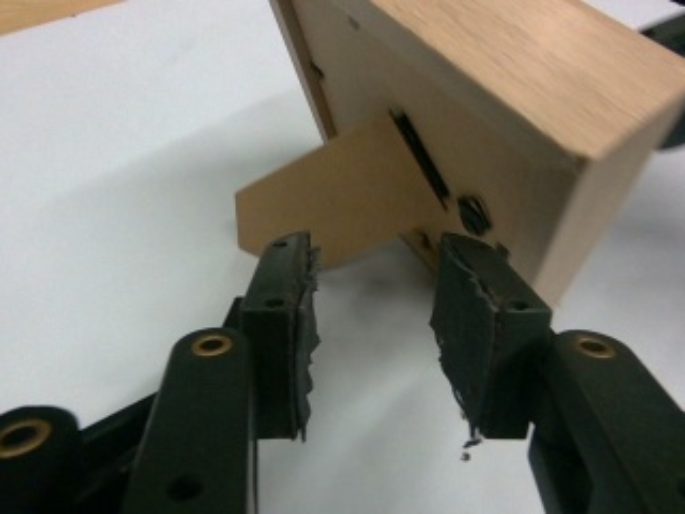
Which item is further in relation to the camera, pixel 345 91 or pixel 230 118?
pixel 230 118

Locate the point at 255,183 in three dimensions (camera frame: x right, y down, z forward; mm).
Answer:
(-31, -26, 165)

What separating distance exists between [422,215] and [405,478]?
81mm

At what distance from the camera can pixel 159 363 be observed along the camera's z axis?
157mm

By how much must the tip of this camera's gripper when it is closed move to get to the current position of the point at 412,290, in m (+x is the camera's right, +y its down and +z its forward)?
(0.021, 0.011, 0.076)

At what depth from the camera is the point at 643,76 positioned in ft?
0.25

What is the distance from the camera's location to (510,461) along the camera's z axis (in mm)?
151

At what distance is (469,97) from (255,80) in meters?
0.22

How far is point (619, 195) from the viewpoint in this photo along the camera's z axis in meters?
0.09

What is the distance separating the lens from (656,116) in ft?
0.24

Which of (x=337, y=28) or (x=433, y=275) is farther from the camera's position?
(x=433, y=275)

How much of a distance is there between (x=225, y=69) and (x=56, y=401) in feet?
0.65

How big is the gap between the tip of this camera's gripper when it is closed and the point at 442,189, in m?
0.03

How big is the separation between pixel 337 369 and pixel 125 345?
7.4cm

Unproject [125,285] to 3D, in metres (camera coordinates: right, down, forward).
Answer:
(-0.082, 0.011, 0.173)

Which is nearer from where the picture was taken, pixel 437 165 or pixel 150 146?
pixel 437 165

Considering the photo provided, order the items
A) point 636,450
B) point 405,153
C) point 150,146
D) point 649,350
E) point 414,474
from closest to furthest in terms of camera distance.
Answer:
1. point 636,450
2. point 405,153
3. point 414,474
4. point 649,350
5. point 150,146

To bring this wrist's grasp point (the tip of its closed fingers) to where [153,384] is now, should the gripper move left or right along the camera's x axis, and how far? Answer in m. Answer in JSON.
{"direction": "left", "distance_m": 0.070}

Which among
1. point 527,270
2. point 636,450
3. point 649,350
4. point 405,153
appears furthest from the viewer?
point 649,350

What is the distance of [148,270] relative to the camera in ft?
0.58

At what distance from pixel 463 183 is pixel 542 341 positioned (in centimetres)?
4.3

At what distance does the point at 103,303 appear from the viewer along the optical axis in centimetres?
16.8

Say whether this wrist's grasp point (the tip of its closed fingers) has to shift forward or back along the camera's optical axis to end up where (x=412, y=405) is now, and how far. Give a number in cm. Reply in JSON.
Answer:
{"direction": "forward", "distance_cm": 4.6}

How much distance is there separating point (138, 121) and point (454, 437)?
0.673 ft

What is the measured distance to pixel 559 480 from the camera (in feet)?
0.22

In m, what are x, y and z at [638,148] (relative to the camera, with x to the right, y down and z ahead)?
(0.044, -0.016, 0.070)

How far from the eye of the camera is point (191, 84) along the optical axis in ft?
0.83
